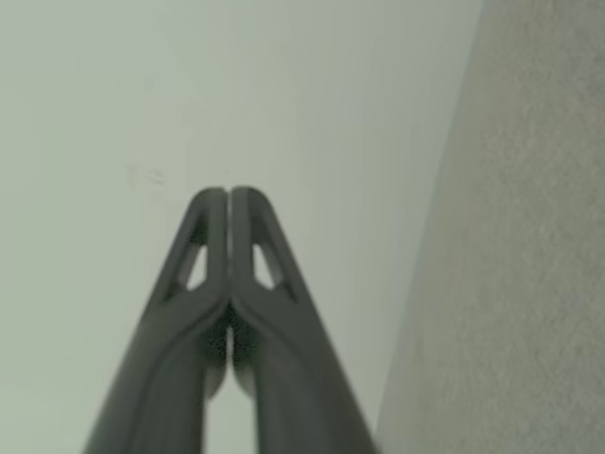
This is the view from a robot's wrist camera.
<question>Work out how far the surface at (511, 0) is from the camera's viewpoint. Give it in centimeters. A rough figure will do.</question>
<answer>31 centimeters</answer>
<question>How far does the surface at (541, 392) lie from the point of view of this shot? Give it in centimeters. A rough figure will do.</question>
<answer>29 centimeters</answer>
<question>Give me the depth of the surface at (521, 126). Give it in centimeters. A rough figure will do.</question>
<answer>30 centimeters</answer>
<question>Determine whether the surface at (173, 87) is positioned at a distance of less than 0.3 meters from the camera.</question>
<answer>no</answer>
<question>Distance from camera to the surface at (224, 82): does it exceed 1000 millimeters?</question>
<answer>no</answer>
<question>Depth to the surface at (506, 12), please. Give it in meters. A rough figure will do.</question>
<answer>0.31 meters</answer>
